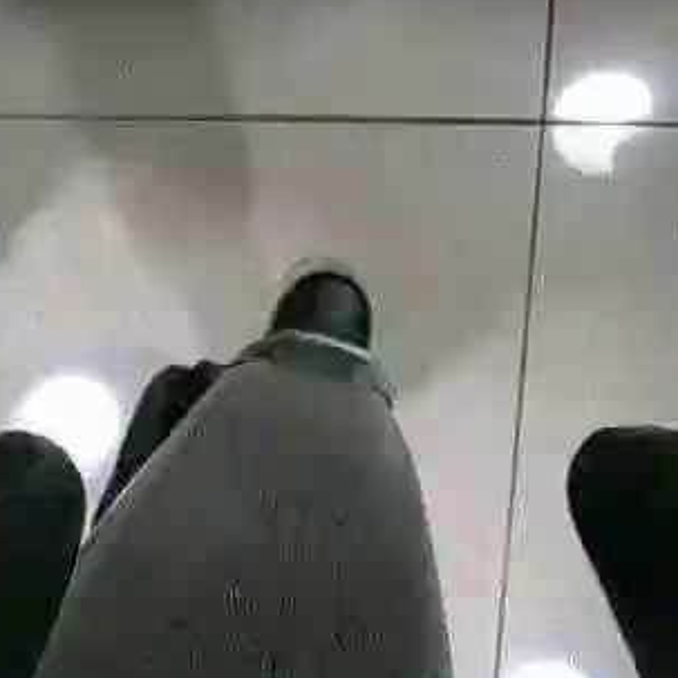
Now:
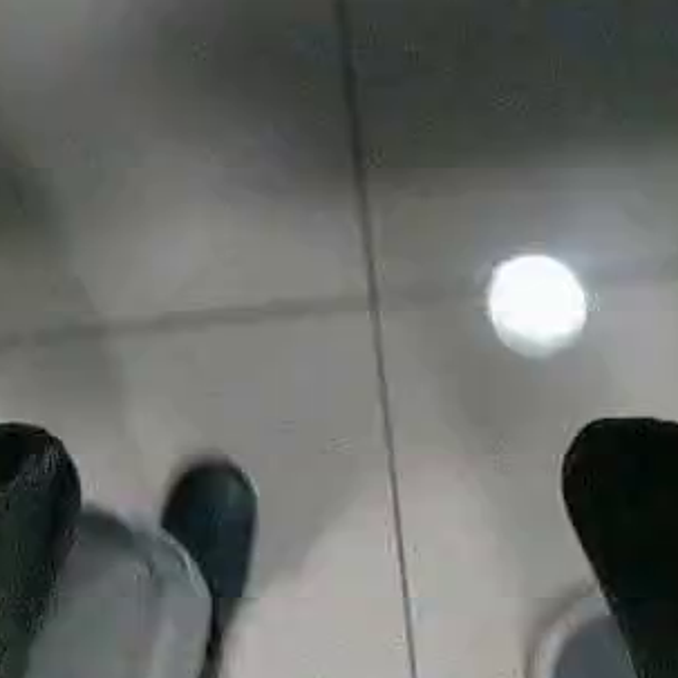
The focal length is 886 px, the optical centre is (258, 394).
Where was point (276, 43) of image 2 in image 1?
out of view
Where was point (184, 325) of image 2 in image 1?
[328, 126]
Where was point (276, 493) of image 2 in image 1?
[399, 319]
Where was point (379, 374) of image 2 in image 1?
[530, 208]
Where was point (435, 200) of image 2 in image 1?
[630, 17]
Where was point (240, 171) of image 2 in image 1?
out of view
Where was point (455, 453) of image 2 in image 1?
[593, 301]
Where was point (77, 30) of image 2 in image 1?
out of view
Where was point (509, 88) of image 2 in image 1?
out of view
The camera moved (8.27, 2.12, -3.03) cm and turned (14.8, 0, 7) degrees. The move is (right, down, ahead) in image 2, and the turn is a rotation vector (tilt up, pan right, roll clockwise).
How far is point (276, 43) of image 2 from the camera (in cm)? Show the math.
Same point in image 1: out of view, so can't triangulate
Depth by eye ≈ 61.4 cm
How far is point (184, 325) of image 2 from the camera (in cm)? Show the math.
Same point in image 1: (328, 126)
Lens distortion: small
Corrected for the turn = (328, 126) rotated by (-14.8, 0, -7) degrees = (307, 356)
Disparity in x = 307 − 184 = 123 px
Pixels from centre = 307 − 258 = 49 px
Depth = (focal length × move right − pixels from centre × move ahead) ÷ disparity = (886 × 8.27 − 49 × (-3.03)) ÷ 123 = (7327.22 − (-148.47)) ÷ 123 = 7475.69 ÷ 123 = 60.8 cm
